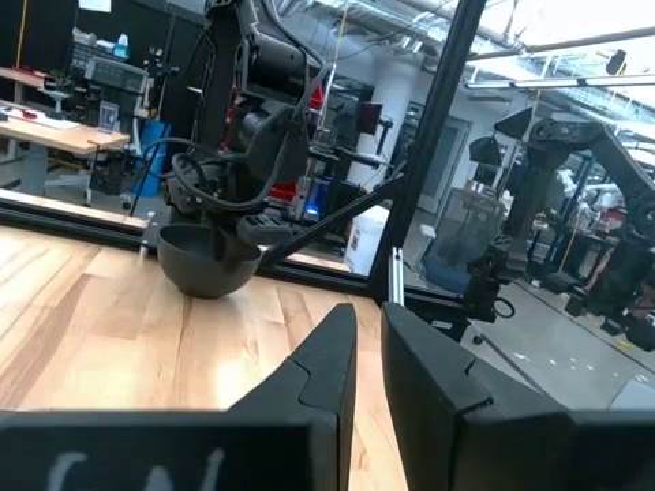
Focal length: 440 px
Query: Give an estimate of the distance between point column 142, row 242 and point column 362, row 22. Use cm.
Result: Approximately 453.3 cm.
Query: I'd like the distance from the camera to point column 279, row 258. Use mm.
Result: Approximately 795 mm.
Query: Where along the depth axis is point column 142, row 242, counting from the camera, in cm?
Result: Approximately 70.8 cm.
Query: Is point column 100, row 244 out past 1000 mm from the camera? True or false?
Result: False.
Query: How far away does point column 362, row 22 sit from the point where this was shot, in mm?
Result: Approximately 4560 mm.
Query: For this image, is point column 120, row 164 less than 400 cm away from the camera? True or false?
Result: True.
